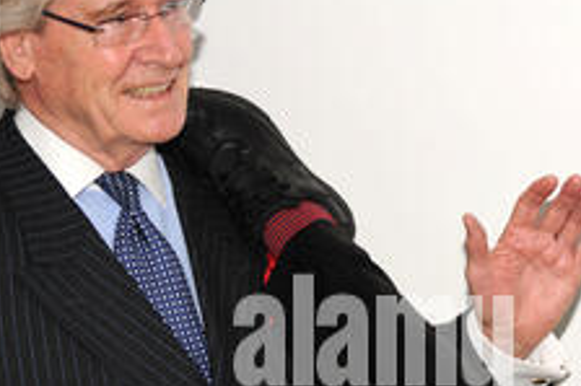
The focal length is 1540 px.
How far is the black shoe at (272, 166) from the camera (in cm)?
233.6
